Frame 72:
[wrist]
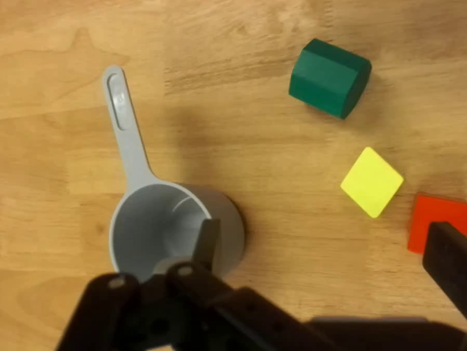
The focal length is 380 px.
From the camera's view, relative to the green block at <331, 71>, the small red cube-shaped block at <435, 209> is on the right.
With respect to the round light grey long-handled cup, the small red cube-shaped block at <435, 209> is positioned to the right in the frame.
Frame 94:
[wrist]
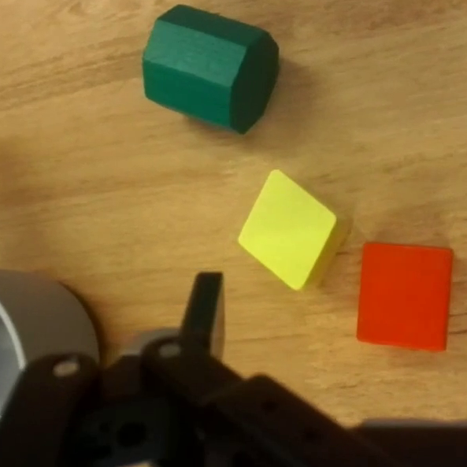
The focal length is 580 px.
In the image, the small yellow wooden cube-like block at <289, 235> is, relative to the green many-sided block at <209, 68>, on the right.
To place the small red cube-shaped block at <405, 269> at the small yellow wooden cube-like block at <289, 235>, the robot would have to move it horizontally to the left in the image.
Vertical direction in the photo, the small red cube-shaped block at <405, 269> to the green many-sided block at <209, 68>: up.
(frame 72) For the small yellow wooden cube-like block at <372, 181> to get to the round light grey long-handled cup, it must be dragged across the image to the left.
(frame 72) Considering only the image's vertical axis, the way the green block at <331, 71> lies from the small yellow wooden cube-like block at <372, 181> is up.
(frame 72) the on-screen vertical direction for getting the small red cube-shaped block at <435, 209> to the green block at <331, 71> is up
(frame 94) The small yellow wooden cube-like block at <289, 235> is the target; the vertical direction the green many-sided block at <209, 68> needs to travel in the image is down.
